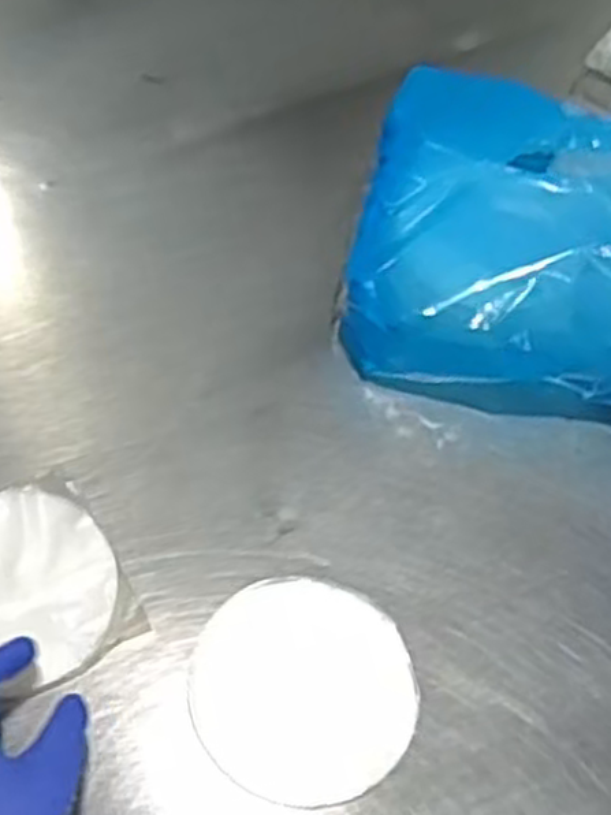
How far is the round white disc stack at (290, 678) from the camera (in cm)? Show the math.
Endpoints: (187, 691), (420, 693)
Real span ≈ 12.9 cm
Span in the image = √((420 − 187)² + (693 − 691)²) = 233 px
Focal length ≈ 1010 px
Depth = focal length × real span ÷ span in the image = 1010 × 12.9 ÷ 233 = 55.9 cm
